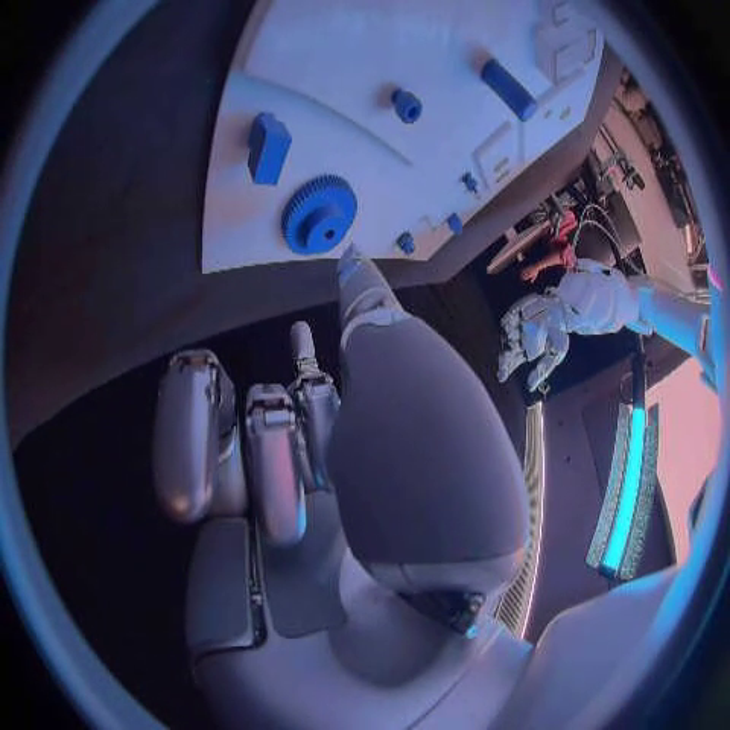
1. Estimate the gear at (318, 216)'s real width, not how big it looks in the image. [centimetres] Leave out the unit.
5.7
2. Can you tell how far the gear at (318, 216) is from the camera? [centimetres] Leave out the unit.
13.0
